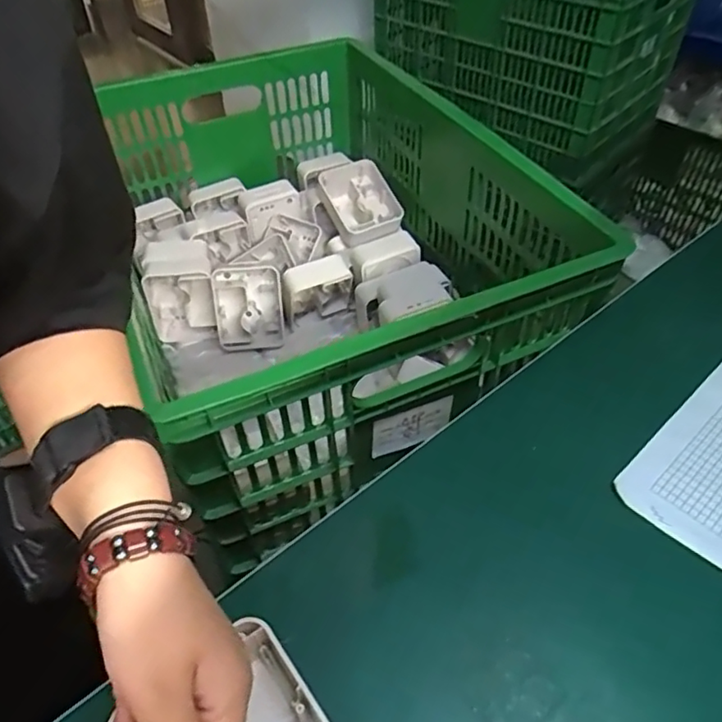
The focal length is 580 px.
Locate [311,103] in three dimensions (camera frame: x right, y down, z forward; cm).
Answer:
(-8.5, -44.2, 100.4)

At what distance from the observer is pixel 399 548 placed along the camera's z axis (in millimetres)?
419

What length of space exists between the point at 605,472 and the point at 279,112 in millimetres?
806

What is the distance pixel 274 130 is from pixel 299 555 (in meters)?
0.802

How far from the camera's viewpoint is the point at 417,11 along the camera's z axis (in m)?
1.495

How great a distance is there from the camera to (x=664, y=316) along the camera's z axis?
0.561 m

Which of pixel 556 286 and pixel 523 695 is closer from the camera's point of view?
pixel 523 695

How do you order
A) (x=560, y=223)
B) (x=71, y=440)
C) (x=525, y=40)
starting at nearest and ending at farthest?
(x=71, y=440), (x=560, y=223), (x=525, y=40)

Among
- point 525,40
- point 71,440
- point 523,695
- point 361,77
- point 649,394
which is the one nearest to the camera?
point 71,440

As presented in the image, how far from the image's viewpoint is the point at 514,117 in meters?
1.382

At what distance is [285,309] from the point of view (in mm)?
880

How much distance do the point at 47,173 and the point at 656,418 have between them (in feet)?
1.513

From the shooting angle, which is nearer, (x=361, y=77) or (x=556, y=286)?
(x=556, y=286)

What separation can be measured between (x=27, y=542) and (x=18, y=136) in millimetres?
188

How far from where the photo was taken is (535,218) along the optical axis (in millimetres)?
642

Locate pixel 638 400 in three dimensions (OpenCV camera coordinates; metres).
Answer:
(0.241, 0.034, 0.506)

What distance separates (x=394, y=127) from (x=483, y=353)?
510 mm

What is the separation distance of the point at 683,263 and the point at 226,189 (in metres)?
0.714

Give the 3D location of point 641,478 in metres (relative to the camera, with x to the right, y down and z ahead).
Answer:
(0.211, 0.089, 0.440)

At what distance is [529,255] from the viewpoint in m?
0.681

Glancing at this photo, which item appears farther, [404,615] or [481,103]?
[481,103]

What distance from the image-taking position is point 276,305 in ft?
2.917

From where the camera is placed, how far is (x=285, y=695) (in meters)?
0.351
